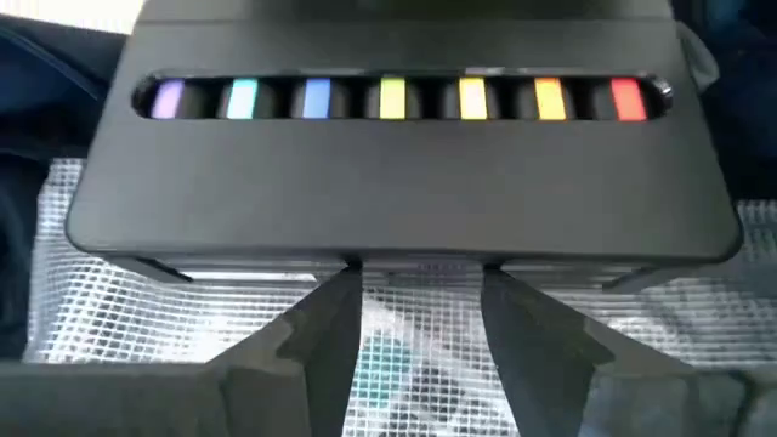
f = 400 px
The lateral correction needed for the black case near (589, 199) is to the right.
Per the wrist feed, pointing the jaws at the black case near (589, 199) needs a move up.
